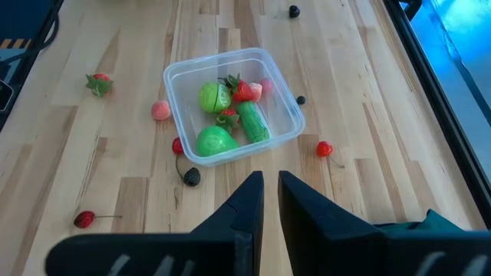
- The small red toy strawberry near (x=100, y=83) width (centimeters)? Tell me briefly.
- About 3.9 centimeters.
